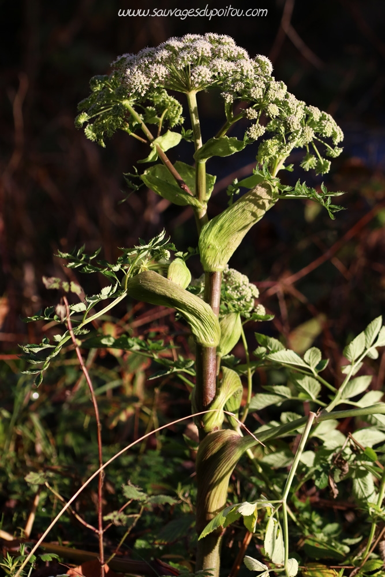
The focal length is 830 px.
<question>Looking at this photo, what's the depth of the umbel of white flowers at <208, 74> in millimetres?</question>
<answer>565</answer>
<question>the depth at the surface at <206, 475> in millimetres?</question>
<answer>606</answer>
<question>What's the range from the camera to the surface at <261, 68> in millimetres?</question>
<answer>584</answer>
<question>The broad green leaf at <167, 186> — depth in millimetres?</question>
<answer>616</answer>
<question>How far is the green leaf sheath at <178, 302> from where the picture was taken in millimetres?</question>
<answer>574</answer>
